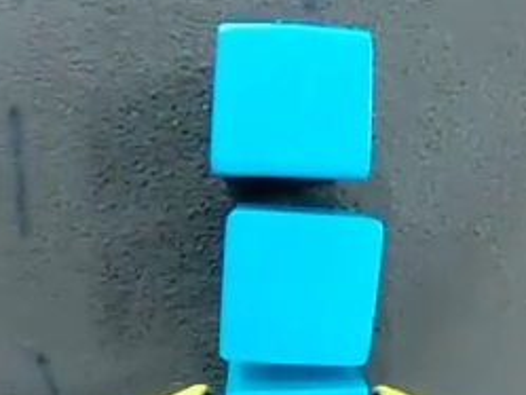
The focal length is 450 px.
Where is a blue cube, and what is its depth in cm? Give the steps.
Position in the image: (292, 83)
Opposite edges: (214, 99), (371, 103)
Apparent span = √((371 - 214)² + (103 - 99)²) = 157 px
True span ≈ 3.0 cm
Distance from the camera = focal length · true span / apparent span = 450 · 3.0 / 157 = 8.6 cm
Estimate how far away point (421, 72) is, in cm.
11.2
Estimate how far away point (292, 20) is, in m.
0.109
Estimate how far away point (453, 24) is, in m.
0.112
